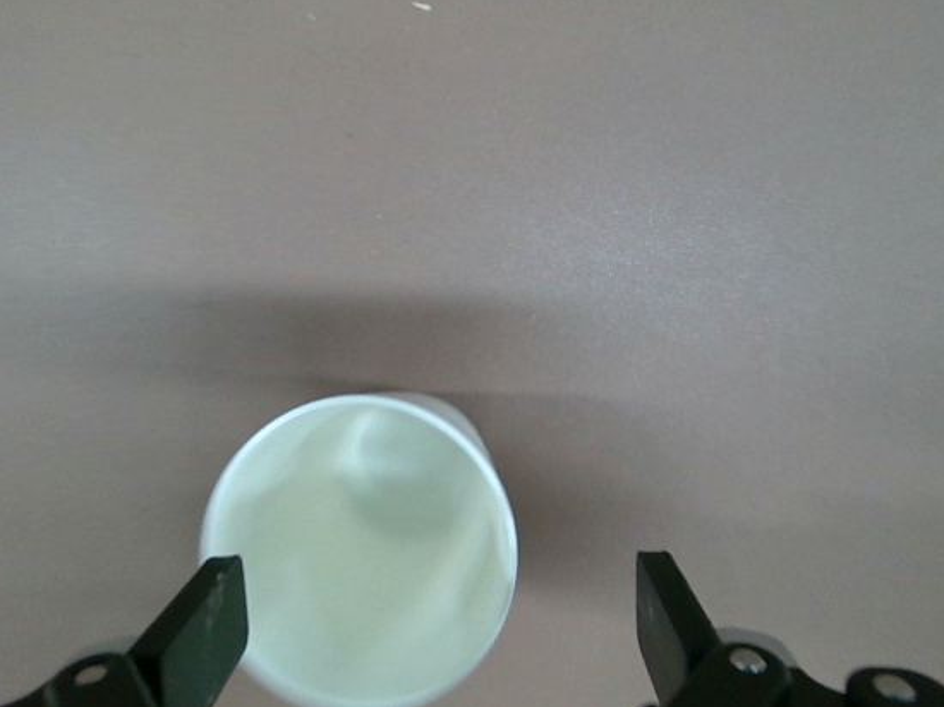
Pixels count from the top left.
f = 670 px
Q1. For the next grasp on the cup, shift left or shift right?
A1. Left, judging by the image.

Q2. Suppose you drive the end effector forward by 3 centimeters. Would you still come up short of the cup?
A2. yes

